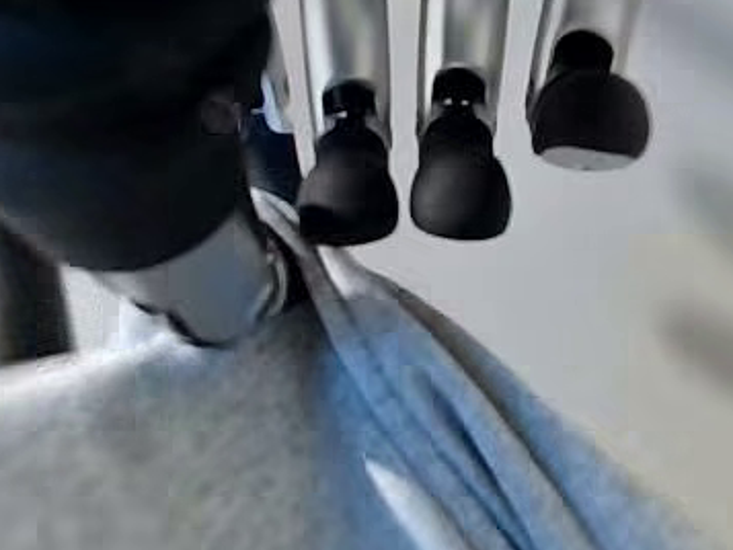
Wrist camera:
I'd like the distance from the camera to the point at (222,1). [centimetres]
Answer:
Maybe 6.0 cm.
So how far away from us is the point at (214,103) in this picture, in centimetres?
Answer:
I'd say 7.1 cm.
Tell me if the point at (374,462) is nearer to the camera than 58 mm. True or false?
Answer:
False
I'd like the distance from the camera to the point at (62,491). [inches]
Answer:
The point at (62,491) sits about 3.7 in away.
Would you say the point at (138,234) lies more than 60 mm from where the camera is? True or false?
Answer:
True
